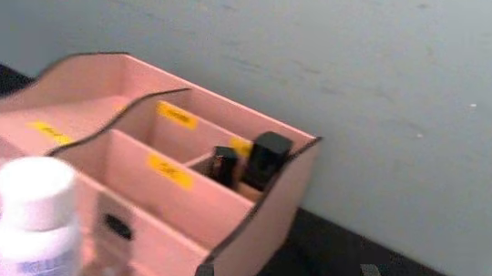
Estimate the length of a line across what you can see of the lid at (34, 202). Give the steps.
Real size ≈ 3.9 cm
Edges: (34, 157), (34, 230)
Size in pixels = 230 − 157 = 73 px
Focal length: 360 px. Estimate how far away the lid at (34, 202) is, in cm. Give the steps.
Depth = focal length × real size ÷ size in pixels = 360 × 3.9 ÷ 73 = 19.2 cm
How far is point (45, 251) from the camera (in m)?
0.185
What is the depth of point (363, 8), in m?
0.399
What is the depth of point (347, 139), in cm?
45.5
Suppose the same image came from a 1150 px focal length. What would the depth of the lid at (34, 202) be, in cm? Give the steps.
Depth = focal length × real size ÷ size in pixels = 1150 × 3.9 ÷ 73 = 61.4 cm
